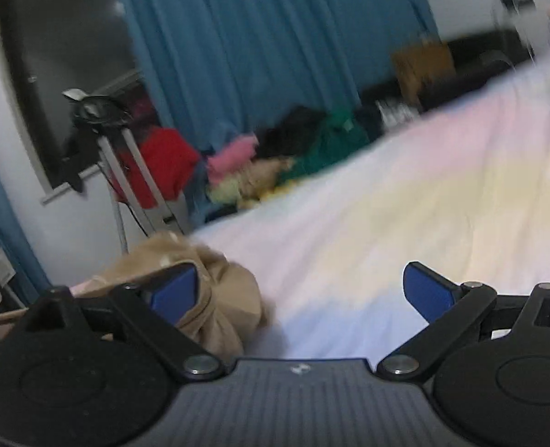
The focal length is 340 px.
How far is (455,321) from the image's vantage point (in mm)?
71

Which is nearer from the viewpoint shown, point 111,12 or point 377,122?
point 377,122

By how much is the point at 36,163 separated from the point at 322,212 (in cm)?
184.4

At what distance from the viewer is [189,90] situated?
1497mm

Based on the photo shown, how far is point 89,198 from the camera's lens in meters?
1.683

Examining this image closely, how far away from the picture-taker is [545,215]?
27.0 centimetres

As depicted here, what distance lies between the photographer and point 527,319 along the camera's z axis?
64mm

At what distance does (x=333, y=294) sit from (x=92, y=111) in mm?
1043

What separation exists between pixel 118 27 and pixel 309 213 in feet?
5.789

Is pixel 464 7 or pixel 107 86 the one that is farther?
pixel 107 86

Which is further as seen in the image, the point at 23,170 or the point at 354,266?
the point at 23,170

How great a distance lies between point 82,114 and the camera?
0.921 meters

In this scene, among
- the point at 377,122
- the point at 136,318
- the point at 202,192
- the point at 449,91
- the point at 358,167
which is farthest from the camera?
the point at 202,192

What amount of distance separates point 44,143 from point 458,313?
2181mm

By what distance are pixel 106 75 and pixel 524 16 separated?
2186 mm

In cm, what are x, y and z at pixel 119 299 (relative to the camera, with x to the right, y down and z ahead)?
(-4.2, 2.1, 8.3)

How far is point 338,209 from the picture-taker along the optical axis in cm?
49.3

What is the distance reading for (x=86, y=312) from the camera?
0.273 ft

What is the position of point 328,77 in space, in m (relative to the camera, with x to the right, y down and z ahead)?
(0.276, -0.764, 1.658)

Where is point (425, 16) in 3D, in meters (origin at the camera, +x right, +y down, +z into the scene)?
(0.891, -1.223, 1.613)

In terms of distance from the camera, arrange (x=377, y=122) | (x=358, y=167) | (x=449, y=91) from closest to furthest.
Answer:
(x=358, y=167), (x=449, y=91), (x=377, y=122)

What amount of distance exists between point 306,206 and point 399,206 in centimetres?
16.4

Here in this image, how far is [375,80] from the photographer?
1706 mm
